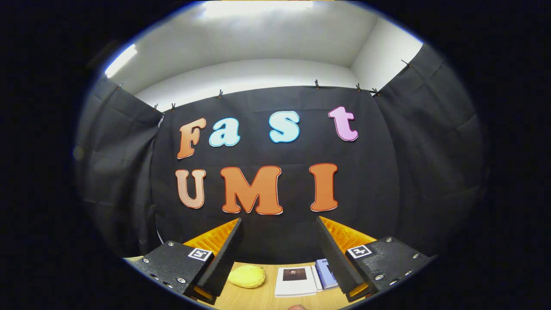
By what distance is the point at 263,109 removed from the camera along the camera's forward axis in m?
1.040

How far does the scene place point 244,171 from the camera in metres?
0.876

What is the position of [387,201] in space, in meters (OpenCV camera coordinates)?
(0.741, 0.321, 0.727)

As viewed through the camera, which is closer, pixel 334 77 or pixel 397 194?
pixel 397 194

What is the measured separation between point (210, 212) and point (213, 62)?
123.51 inches

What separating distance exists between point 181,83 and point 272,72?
188.8 centimetres

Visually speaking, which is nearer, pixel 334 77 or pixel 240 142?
pixel 240 142

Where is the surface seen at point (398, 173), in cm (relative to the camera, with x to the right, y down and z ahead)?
(89.6, 10.9, 78.3)

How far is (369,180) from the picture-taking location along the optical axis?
0.792 meters

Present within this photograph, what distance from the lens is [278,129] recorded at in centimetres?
95.5

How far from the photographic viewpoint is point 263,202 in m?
0.795

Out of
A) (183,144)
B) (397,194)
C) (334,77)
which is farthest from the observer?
(334,77)

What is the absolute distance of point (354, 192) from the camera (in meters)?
0.775

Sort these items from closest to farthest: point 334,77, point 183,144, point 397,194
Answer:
point 397,194, point 183,144, point 334,77

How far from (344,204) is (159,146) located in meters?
1.669

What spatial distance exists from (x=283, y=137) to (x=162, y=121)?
4.501 feet

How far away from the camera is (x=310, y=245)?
2.213 ft

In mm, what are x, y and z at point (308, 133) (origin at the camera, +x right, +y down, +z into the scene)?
(195, -213, 926)

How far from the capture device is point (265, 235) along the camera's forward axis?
0.727m

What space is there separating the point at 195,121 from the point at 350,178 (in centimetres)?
135.0

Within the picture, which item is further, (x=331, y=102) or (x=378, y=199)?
(x=331, y=102)

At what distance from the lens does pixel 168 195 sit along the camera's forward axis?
0.894 metres

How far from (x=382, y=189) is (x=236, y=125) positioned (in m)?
1.177
